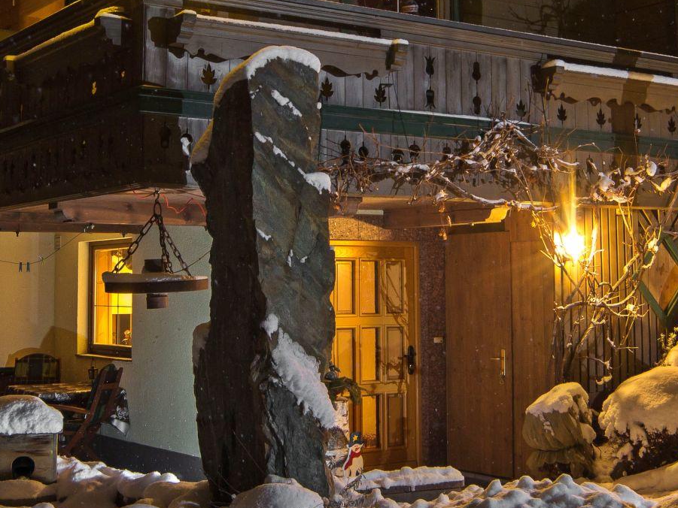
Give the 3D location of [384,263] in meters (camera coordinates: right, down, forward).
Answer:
(0.56, 0.11, 13.40)

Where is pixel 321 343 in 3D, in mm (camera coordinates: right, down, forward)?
(-98, 534, 6731)

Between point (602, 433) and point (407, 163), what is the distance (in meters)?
3.44

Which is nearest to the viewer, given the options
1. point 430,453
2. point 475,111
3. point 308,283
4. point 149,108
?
point 308,283

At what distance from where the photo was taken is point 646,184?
36.1ft

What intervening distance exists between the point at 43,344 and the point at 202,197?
7747 millimetres

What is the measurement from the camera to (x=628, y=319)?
459 inches

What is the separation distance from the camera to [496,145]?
9949mm

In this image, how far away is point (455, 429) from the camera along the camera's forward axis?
528 inches

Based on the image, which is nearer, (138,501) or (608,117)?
(138,501)

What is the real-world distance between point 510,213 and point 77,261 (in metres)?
6.41

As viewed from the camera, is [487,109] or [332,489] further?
[487,109]

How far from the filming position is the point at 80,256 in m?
15.3

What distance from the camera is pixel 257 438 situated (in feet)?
21.5

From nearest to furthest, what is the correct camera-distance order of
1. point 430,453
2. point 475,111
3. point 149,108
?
point 149,108
point 475,111
point 430,453

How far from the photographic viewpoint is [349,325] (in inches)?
515

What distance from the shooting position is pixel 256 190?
21.4ft

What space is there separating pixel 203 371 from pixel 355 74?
136 inches

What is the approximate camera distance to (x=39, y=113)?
9999 mm

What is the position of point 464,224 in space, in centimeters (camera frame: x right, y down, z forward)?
(137, -33, 1192)

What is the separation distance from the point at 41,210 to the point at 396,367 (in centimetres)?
461

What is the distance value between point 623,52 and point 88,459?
7066 millimetres
